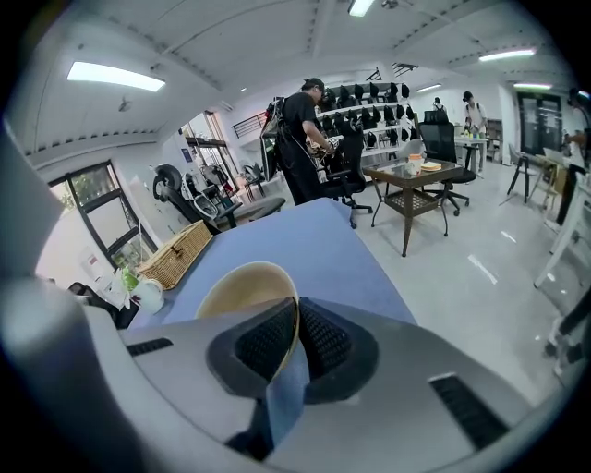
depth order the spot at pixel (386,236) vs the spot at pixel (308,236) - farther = The spot at pixel (386,236)
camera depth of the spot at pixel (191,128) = 364.9 centimetres
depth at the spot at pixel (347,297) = 17.6 centimetres
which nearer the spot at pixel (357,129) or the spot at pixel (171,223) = The spot at pixel (357,129)
